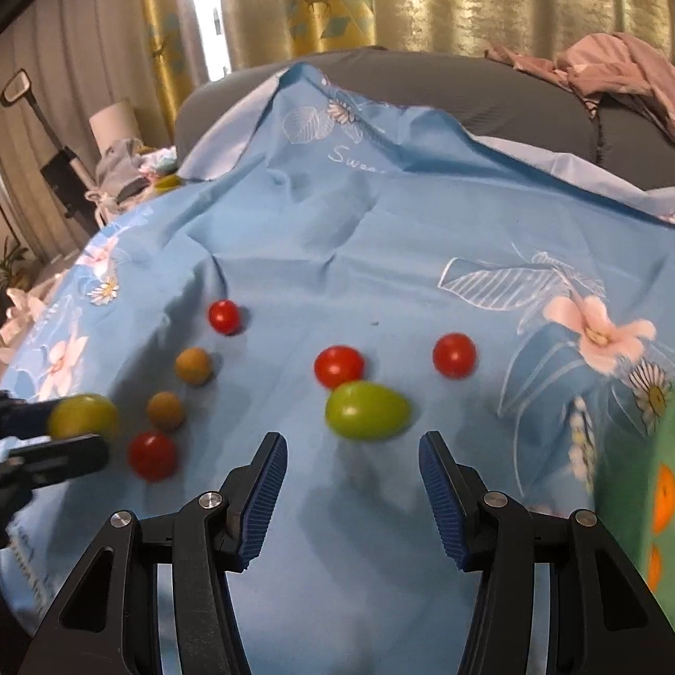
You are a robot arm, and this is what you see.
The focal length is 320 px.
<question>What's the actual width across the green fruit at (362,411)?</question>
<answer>3.0 centimetres.</answer>
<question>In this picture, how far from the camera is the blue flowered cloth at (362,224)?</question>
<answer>28.8 centimetres.</answer>
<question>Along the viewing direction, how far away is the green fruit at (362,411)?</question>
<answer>15.9 centimetres.</answer>
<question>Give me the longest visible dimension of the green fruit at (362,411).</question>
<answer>4.4 centimetres.</answer>
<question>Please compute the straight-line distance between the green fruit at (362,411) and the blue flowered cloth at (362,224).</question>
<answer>20.1 centimetres.</answer>
